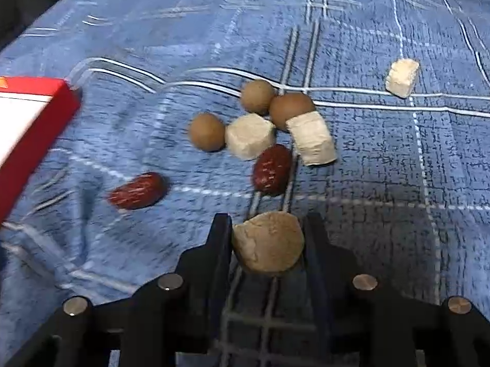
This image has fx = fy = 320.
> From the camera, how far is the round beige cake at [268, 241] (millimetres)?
That's 104 millimetres.
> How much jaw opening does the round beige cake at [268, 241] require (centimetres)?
Something like 2 centimetres.
